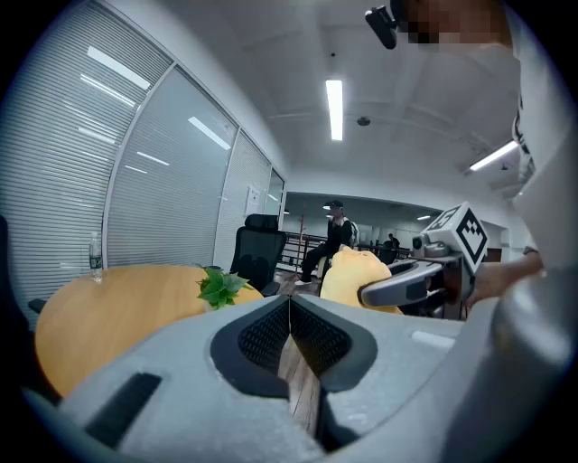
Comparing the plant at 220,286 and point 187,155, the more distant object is point 187,155.
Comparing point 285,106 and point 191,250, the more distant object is point 285,106.
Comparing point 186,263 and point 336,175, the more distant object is point 336,175.
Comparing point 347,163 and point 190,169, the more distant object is point 347,163.
